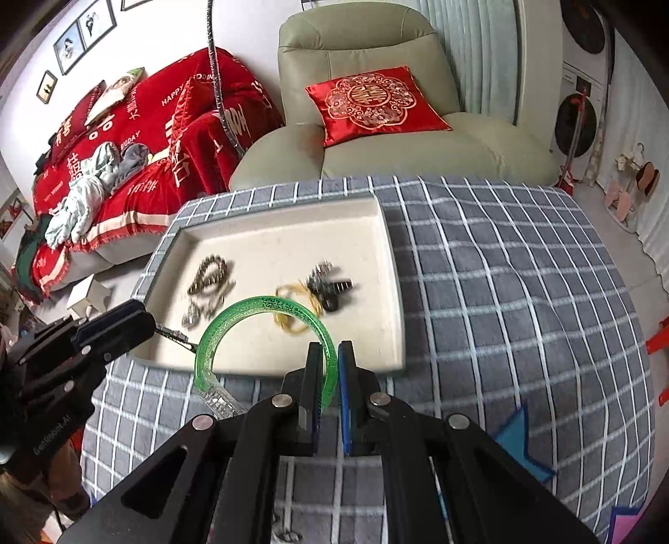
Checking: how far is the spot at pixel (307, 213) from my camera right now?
about 31.5 cm

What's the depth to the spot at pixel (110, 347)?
about 9.9 cm

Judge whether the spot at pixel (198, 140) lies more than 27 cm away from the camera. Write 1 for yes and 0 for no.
1

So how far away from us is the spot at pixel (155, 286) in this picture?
about 28.0 cm

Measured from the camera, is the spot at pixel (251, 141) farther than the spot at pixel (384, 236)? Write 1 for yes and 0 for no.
1

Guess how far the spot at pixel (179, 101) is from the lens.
about 68.4 cm

